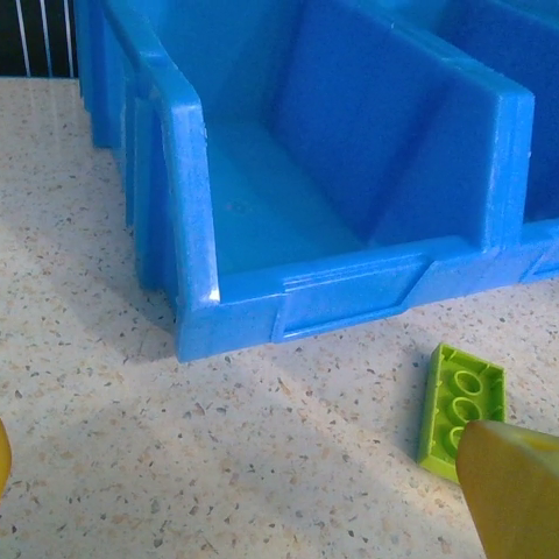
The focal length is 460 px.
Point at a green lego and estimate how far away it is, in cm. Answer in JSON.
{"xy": [466, 393], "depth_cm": 20.2}
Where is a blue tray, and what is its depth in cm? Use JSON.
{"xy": [330, 169], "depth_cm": 30.0}
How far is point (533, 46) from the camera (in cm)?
31.2
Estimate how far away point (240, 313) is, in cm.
16.6
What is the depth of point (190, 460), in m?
0.175
